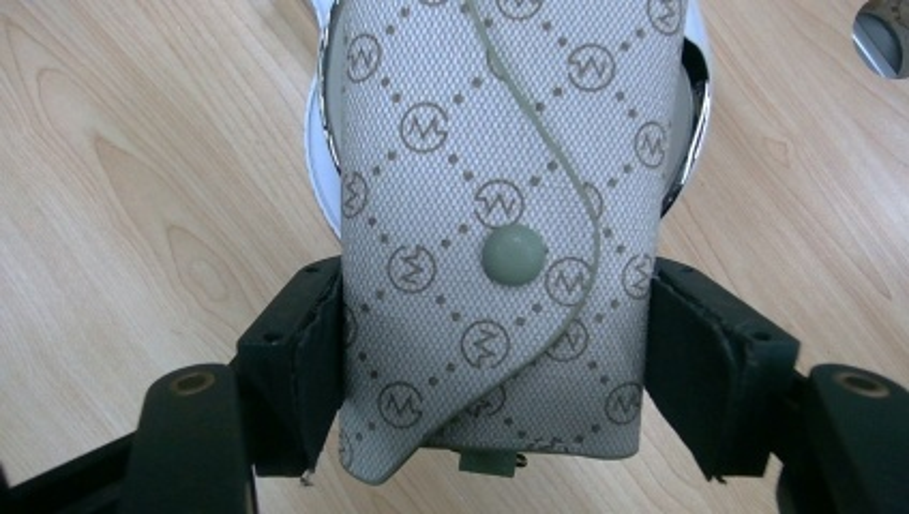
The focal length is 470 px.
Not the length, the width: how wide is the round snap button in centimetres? 1.1
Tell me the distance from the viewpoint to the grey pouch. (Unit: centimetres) 7.8
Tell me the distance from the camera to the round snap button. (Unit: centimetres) 7.7
